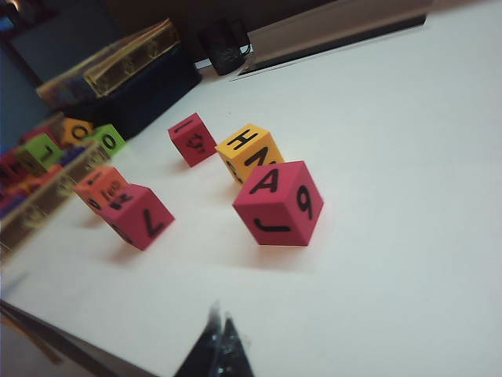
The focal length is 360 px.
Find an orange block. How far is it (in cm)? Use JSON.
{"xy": [100, 186], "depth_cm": 49.4}
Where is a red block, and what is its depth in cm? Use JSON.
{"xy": [190, 137], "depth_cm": 49.5}
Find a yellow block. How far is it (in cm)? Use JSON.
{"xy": [77, 129], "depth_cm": 74.5}
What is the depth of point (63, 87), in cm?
82.0
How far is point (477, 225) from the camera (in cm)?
23.7
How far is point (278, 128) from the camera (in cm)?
48.7
